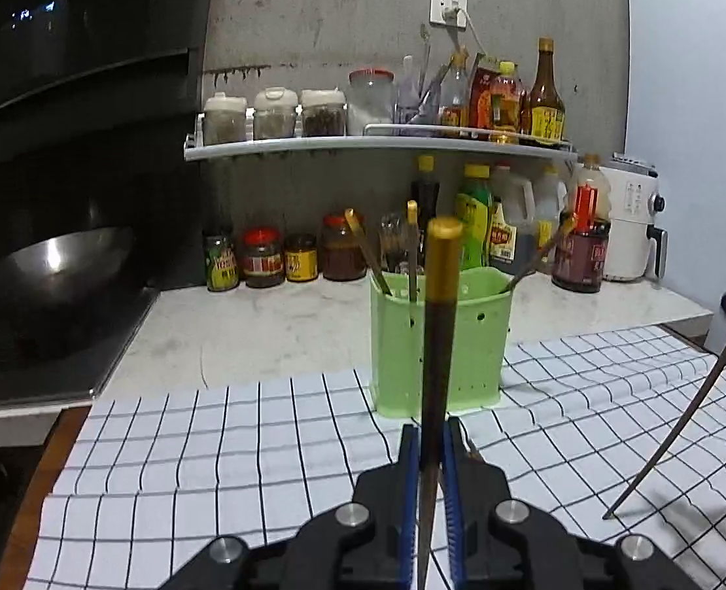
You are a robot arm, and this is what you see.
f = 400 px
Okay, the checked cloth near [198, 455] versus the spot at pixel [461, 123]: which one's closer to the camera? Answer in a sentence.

When the checked cloth near [198, 455] and the spot at pixel [461, 123] are compared by distance to the camera, the closer is the checked cloth near [198, 455].

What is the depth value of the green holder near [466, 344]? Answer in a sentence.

The depth of the green holder near [466, 344] is 38.6 centimeters.

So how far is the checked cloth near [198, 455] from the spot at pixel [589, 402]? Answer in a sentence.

Measured in 3D, the distance from the checked cloth near [198, 455] to the spot at pixel [589, 402] is 42.0 centimeters.

